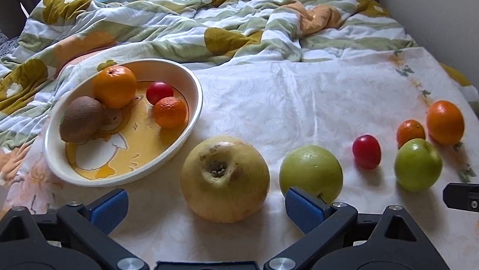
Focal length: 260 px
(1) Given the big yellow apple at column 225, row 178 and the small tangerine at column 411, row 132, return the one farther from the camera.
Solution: the small tangerine
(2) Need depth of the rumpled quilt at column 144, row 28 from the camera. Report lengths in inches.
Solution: 32.6 inches
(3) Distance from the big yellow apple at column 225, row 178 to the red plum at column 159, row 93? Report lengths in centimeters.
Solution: 15.2 centimeters
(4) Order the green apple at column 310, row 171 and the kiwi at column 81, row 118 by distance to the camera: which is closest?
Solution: the green apple
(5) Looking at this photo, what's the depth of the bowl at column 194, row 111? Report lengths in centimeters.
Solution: 25.8 centimeters
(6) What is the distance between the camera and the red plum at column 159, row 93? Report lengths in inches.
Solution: 11.4 inches
